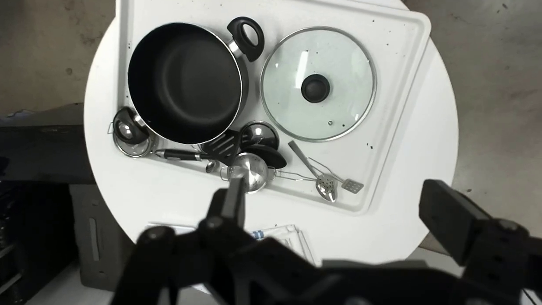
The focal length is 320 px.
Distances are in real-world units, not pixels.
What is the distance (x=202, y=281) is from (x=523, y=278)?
0.318ft

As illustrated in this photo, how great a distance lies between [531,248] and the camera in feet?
0.366

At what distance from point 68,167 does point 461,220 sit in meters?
1.345

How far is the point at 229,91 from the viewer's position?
2.439ft

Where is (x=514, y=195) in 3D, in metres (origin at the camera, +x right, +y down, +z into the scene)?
(1.083, 0.190, 1.427)

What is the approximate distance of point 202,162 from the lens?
2.696 ft

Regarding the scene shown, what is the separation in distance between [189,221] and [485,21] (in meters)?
1.309

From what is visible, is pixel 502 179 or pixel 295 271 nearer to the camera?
pixel 295 271

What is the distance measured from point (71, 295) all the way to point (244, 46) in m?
1.483

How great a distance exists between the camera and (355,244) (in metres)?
0.813

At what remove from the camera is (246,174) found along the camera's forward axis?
741 millimetres

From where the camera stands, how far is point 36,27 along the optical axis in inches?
62.46

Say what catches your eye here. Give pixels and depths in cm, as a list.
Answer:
- tray (388, 78): 66.6 cm
- lid (318, 84): 64.0 cm
- pot (187, 83): 75.9 cm

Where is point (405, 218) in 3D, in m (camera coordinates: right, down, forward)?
(0.321, 0.159, 0.767)

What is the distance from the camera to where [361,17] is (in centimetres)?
64.1

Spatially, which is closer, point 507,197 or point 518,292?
point 518,292

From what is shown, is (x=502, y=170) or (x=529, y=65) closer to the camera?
(x=529, y=65)

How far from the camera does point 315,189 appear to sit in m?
0.783
